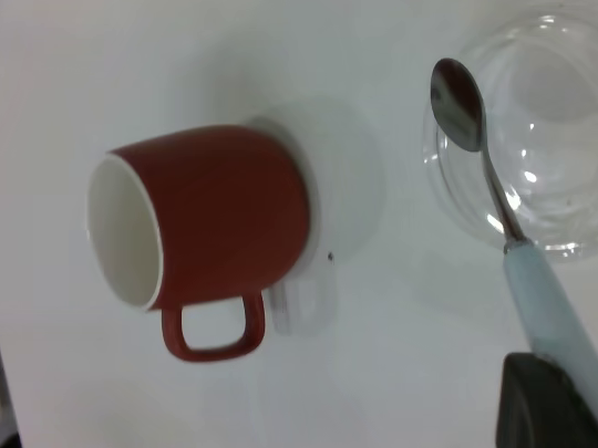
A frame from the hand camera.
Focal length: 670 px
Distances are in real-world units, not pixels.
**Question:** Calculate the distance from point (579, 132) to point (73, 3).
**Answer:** About 40.5 cm.

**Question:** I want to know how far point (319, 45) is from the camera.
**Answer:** I'd estimate 31.6 cm.

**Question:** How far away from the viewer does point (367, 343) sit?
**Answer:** Around 33.4 cm.

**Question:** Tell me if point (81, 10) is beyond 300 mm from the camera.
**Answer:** yep

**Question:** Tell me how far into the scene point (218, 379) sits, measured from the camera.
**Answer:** Maybe 45.2 cm.

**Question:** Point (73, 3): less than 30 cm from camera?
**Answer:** nope

